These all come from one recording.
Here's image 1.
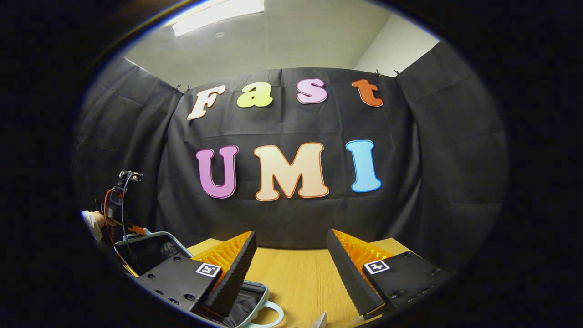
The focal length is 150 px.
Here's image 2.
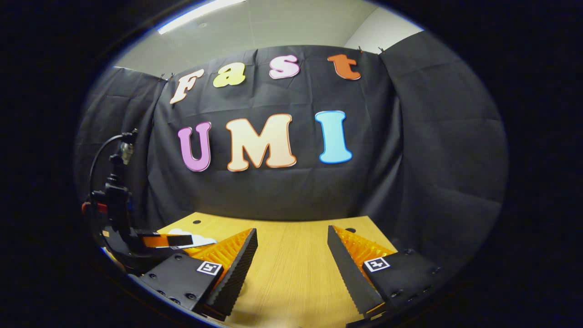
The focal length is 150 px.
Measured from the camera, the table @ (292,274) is 365mm away.
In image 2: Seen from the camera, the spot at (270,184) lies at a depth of 762mm.
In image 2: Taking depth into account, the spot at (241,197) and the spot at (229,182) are 115mm apart.
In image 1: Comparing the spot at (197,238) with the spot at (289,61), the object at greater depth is the spot at (289,61).
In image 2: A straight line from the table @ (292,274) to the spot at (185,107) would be 1207mm long.
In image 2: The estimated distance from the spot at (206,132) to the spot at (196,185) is 373mm.
